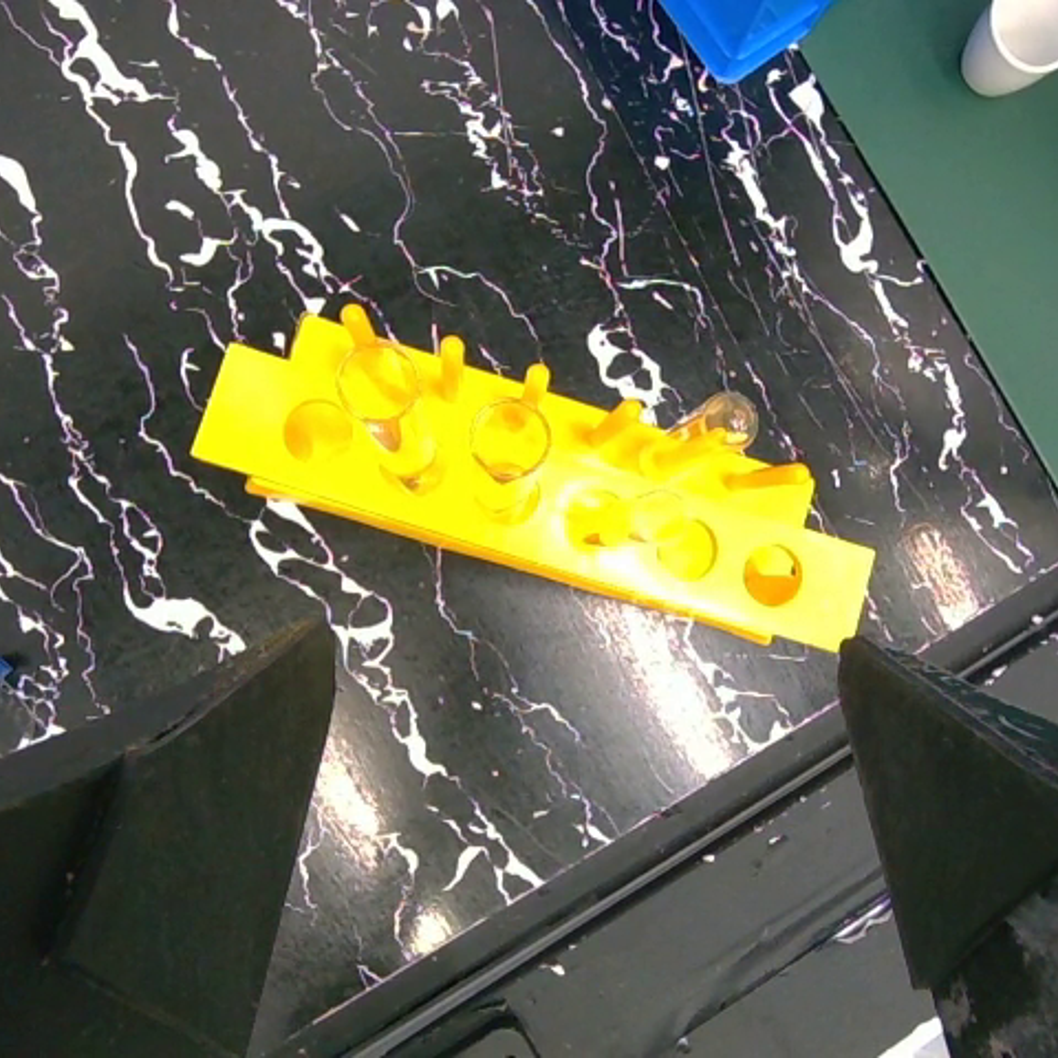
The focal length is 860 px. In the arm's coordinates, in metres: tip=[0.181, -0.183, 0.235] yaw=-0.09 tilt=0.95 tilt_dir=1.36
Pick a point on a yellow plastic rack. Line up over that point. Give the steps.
Yellow plastic rack: pixel (743, 571)
Where the gripper would land: (507, 619)
Offset right in the image ≈ 0.075 m
Offset up in the image ≈ 0.020 m
Image right, in the arm's axes = (cos(yaw), sin(yaw)) = (cos(-0.09), sin(-0.09)) = (0.996, -0.090)
Image up, in the arm's axes = (-sin(yaw), cos(yaw)) = (0.090, 0.996)
Move = offset right × image right + offset up × image up = 0.075 × (0.996, -0.090) + 0.020 × (0.090, 0.996) = (0.076, 0.013) m
Goal = tip + move = (0.181, -0.183) + (0.076, 0.013) = (0.257, -0.170) m
Length of the move = √(0.076² + 0.013²) = 0.077 m
Lined up before the move (within 0.02 m)? 0.077 ≥ 0.02, so no
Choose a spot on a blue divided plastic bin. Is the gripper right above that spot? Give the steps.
Blue divided plastic bin: pixel (735, 34)
Where the gripper would land: (507, 619)
Offset right in the image ≈ 0.088 m
Offset up in the image ≈ 0.252 m
Image right, in the arm's axes = (cos(yaw), sin(yaw)) = (cos(-0.09), sin(-0.09)) = (0.996, -0.090)
Image up, in the arm's axes = (-sin(yaw), cos(yaw)) = (0.090, 0.996)
Move = offset right × image right + offset up × image up = 0.088 × (0.996, -0.090) + 0.252 × (0.090, 0.996) = (0.110, 0.243) m
Goal = tip + move = (0.181, -0.183) + (0.110, 0.243) = (0.291, 0.060) m
Length of the move = √(0.110² + 0.243²) = 0.267 m
Lined up (within 0.02 m)? 0.267 ≥ 0.02, so no
